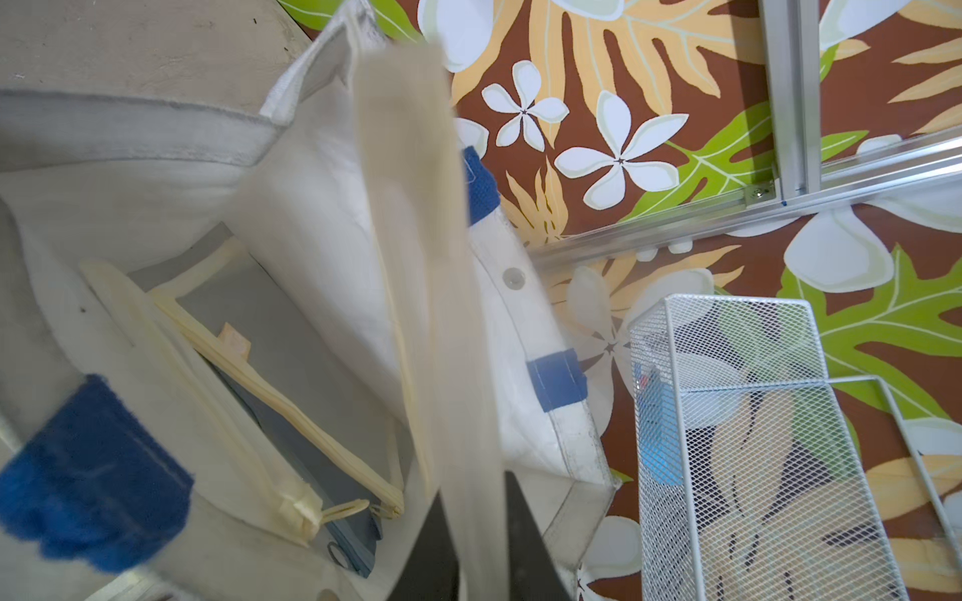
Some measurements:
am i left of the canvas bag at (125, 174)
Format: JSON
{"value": false}

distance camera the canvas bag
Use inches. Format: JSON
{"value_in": 3.8}

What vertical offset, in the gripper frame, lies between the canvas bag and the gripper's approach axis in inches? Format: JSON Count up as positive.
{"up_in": 2.9}

